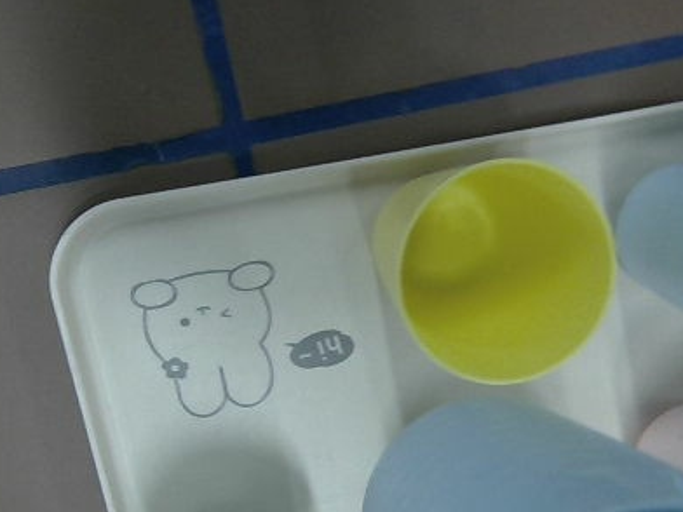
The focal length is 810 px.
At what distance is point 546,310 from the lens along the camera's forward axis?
0.292m

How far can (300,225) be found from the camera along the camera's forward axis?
1.095ft

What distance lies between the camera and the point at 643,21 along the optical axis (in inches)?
13.99

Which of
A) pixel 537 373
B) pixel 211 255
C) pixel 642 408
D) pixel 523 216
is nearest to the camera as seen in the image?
pixel 537 373

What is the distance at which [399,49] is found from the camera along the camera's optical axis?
33.8 centimetres

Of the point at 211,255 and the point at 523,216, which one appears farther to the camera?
the point at 211,255

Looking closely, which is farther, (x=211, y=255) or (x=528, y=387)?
(x=528, y=387)

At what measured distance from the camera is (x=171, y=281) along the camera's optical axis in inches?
12.88

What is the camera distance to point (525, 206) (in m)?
0.303

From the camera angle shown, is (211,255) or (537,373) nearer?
(537,373)

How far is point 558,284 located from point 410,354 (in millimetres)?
81

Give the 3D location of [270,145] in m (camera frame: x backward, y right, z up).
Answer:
(-0.332, -0.029, 0.045)

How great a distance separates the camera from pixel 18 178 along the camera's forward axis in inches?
12.45

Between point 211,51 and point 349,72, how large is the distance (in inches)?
2.19

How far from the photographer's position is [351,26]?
1.093ft

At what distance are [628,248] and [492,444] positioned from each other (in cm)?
20.4

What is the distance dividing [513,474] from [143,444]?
0.221 meters

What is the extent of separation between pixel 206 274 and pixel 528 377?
13.5cm

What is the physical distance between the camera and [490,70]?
0.346m

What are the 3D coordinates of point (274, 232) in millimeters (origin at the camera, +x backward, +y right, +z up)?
(-332, -28, 10)

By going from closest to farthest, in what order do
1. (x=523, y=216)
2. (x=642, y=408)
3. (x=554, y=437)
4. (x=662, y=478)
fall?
(x=662, y=478)
(x=554, y=437)
(x=523, y=216)
(x=642, y=408)

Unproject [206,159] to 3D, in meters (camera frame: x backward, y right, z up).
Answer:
(-0.328, -0.054, 0.039)

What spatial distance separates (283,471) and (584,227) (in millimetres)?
164
